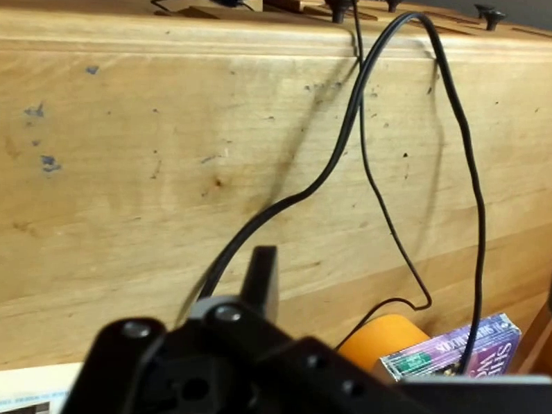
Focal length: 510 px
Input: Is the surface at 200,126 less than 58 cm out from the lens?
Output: Yes.
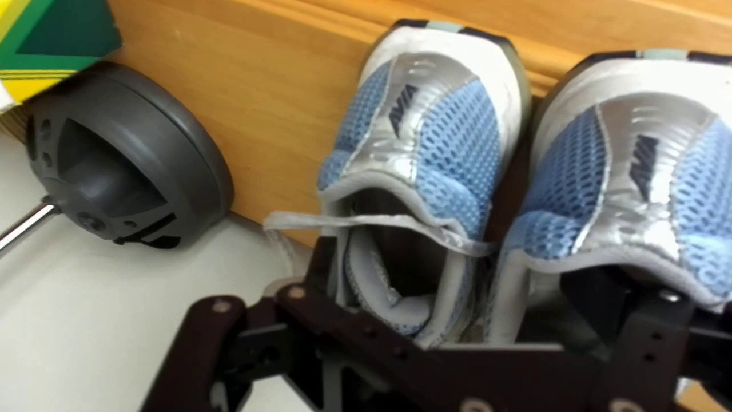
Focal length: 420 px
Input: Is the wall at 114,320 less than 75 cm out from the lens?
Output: Yes.
